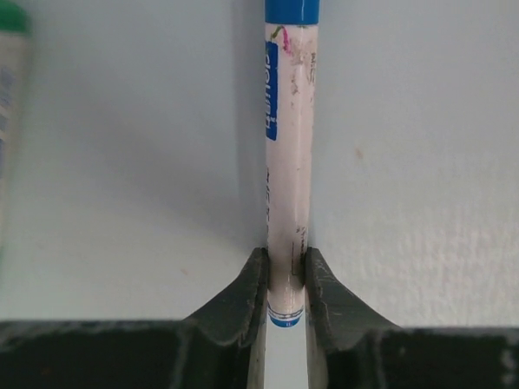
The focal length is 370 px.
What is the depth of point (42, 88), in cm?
11.8
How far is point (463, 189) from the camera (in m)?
0.139
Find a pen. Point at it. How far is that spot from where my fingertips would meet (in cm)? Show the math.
Where the fingertips would meet: pixel (288, 253), depth ~ 14.9 cm
Pen: pixel (285, 299), depth ~ 14.2 cm
Ahead = object depth - fingertip depth = 14.2 - 14.9 = -0.7 cm
Right of the fingertips ~ -0.1 cm
Down from the fingertips ~ 1.7 cm
Distance = sqrt(ahead**2 + right**2 + down**2) = sqrt((-0.7)**2 + (-0.1)**2 + 1.7**2) = 1.8 cm
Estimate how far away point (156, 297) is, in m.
0.164
